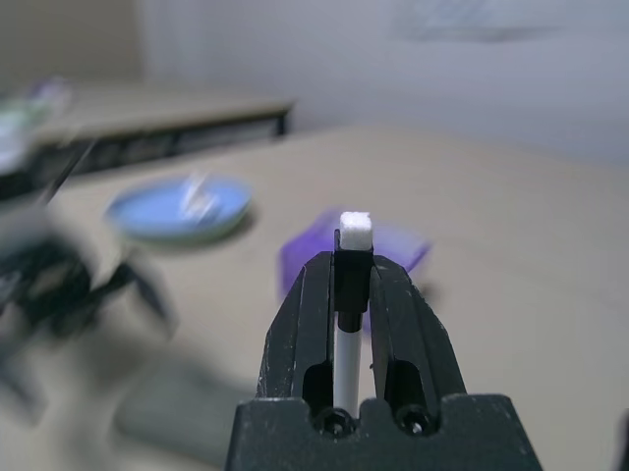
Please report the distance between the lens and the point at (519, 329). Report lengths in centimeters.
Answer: 36.4 centimetres.
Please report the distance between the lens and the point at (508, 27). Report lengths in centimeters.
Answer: 105.5 centimetres.
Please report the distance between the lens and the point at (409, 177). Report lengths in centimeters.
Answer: 75.1 centimetres.
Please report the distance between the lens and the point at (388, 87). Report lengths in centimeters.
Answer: 135.3 centimetres.
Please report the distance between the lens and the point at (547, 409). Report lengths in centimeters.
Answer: 28.6 centimetres.
